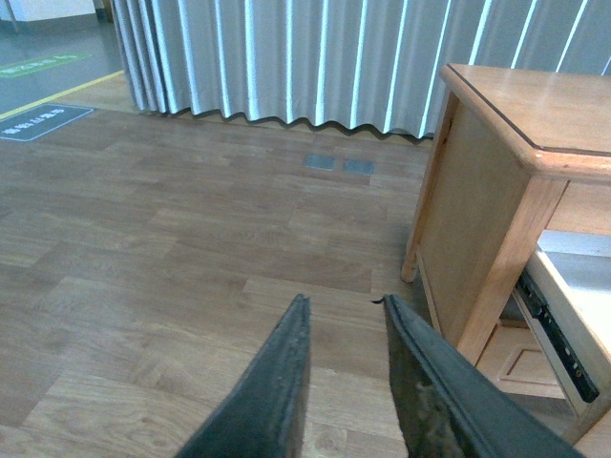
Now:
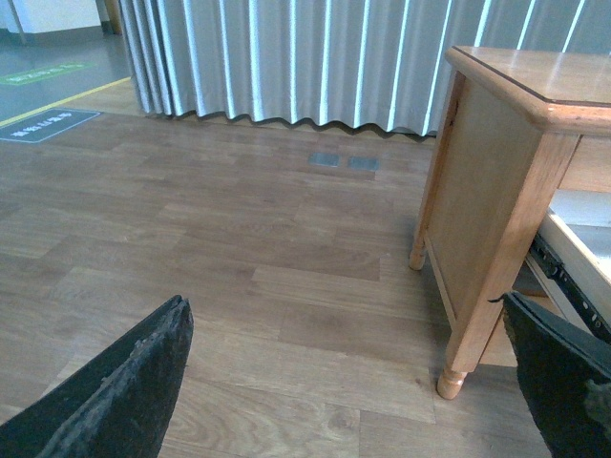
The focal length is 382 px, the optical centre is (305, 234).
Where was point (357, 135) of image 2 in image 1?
[353, 135]
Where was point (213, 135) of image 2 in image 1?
[208, 134]
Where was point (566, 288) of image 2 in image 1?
[550, 330]
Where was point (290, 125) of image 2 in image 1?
[286, 125]
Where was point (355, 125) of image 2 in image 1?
[351, 126]
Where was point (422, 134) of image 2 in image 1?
[418, 136]
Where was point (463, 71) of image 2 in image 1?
[456, 93]
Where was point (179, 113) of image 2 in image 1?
[173, 110]
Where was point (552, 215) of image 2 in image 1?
[539, 252]
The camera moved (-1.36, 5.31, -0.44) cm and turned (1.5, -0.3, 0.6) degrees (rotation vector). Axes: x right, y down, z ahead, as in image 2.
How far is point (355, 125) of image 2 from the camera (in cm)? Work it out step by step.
Same point in image 1: (351, 126)
Lens distortion: small
Without the rotation = (351, 126) rotated by (-1.5, 0.3, -0.6) degrees = (352, 136)
Shift in y = 136 - 125 = 11 px
Pixels from centre = 136 - 234 = -98 px
Depth = (focal length × move down - pixels from centre × move ahead) / shift = (382 × 5.31 - (-98) × (-0.44)) / 11 = (2028.42 - 43.12) / 11 = 1985.3 / 11 = 180.5 cm
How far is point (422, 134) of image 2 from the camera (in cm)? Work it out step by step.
Same point in image 1: (418, 136)
Lens distortion: small
Without the rotation = (418, 136) rotated by (-1.5, 0.3, -0.6) degrees = (418, 145)
Shift in y = 145 - 134 = 11 px
Pixels from centre = 145 - 234 = -89 px
Depth = (focal length × move down - pixels from centre × move ahead) / shift = (382 × 5.31 - (-89) × (-0.44)) / 11 = (2028.42 - 39.16) / 11 = 1989.26 / 11 = 180.8 cm
